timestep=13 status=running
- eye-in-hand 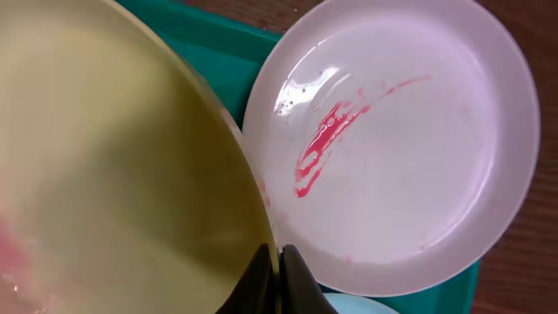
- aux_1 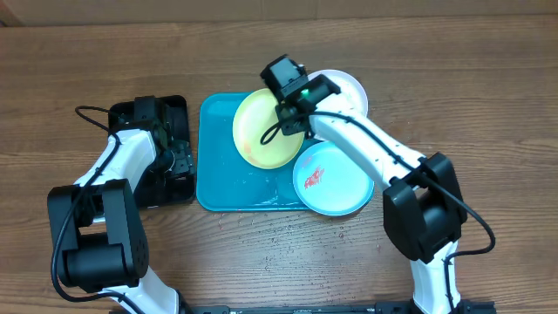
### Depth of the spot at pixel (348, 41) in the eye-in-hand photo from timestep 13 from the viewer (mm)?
The spot at pixel (348, 41) in the eye-in-hand photo from timestep 13 lies at roughly 160 mm from the camera.

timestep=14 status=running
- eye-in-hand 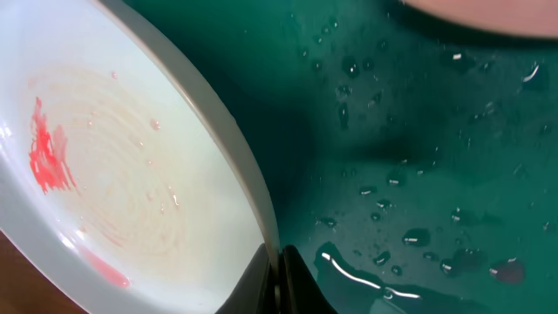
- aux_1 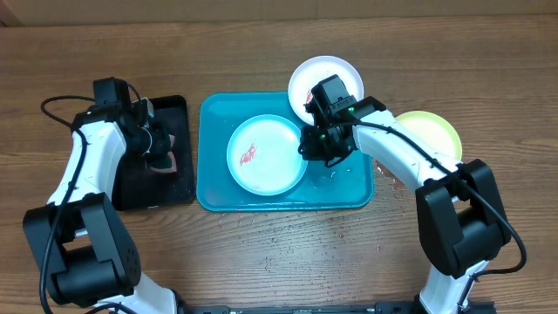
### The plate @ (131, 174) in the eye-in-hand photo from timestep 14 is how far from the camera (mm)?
The plate @ (131, 174) in the eye-in-hand photo from timestep 14 is at a depth of 115 mm.

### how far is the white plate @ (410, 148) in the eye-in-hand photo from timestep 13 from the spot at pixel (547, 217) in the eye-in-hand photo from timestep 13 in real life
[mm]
From the spot at pixel (547, 217) in the eye-in-hand photo from timestep 13 to the white plate @ (410, 148) in the eye-in-hand photo from timestep 13 it is 146 mm.

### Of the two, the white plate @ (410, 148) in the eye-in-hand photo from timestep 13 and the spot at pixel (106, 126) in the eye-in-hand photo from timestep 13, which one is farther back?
Out of the white plate @ (410, 148) in the eye-in-hand photo from timestep 13 and the spot at pixel (106, 126) in the eye-in-hand photo from timestep 13, the one further from the camera is the white plate @ (410, 148) in the eye-in-hand photo from timestep 13.

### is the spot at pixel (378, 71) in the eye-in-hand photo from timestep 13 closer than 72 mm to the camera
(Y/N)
N

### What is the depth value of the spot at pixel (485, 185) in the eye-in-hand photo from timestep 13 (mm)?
The spot at pixel (485, 185) in the eye-in-hand photo from timestep 13 has a depth from the camera of 187 mm.

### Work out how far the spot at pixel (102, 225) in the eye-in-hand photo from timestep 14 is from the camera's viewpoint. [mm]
The spot at pixel (102, 225) in the eye-in-hand photo from timestep 14 sits 136 mm from the camera.

